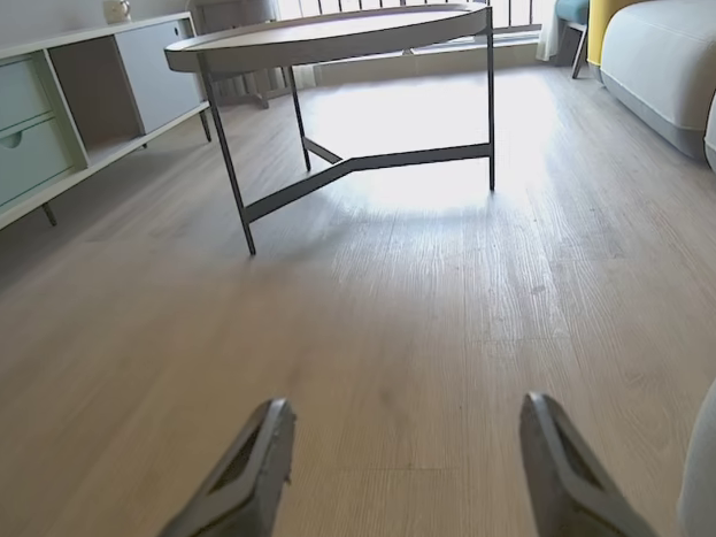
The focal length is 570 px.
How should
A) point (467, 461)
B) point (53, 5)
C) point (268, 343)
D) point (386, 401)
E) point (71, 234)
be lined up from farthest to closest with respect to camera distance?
point (53, 5) > point (71, 234) > point (268, 343) > point (386, 401) > point (467, 461)

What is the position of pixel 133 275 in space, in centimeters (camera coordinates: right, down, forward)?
(-54.3, 1.9, 144.0)

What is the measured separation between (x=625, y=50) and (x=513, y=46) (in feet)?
4.424

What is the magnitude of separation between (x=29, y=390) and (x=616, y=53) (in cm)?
212.2

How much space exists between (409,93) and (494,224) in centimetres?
171.1

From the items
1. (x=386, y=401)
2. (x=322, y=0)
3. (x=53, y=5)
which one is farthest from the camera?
(x=322, y=0)

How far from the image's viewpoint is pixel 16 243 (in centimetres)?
180.7

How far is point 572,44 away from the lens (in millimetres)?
3093

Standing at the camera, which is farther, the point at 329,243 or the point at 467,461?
the point at 329,243

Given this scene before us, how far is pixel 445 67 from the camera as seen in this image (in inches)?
131.10

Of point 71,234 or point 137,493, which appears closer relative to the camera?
point 137,493

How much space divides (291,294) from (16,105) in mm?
932

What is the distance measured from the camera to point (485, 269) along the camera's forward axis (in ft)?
3.842

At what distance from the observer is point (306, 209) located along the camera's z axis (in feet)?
5.415

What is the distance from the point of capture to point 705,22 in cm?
149.3

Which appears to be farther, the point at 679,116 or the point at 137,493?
the point at 679,116

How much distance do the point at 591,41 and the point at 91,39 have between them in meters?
1.967

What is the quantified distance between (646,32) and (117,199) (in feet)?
5.972

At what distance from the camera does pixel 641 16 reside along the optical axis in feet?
6.198

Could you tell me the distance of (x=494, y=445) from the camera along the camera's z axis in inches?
28.88

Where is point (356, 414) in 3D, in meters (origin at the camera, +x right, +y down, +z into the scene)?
(0.000, 0.219, 0.841)

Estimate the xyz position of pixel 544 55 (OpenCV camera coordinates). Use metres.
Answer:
(1.040, -1.176, 3.183)

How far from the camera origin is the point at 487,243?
1.279 m
